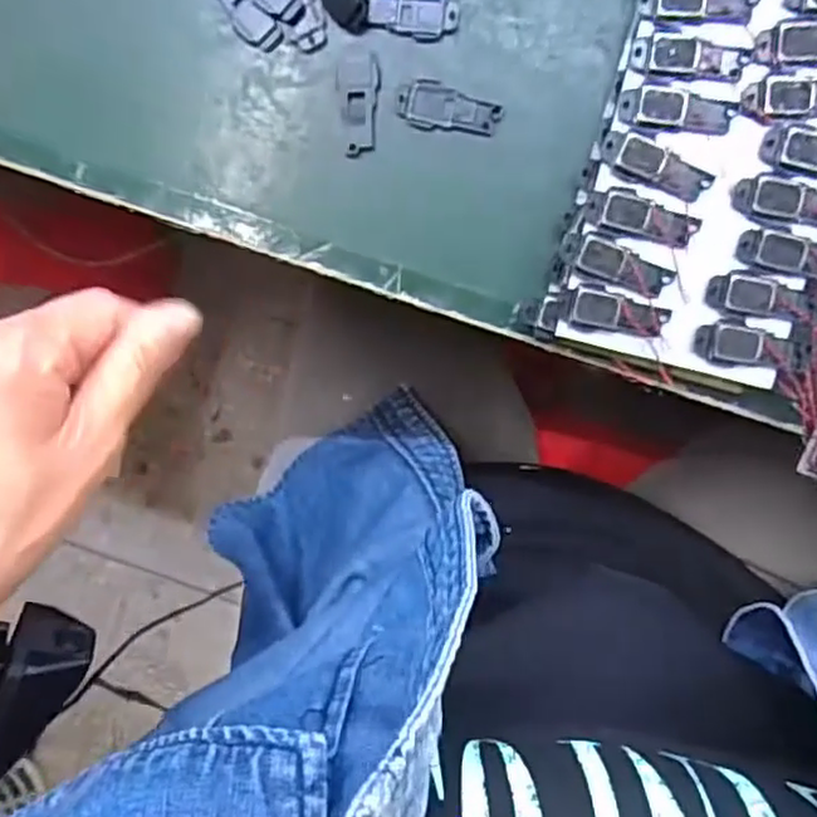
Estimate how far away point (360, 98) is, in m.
0.297
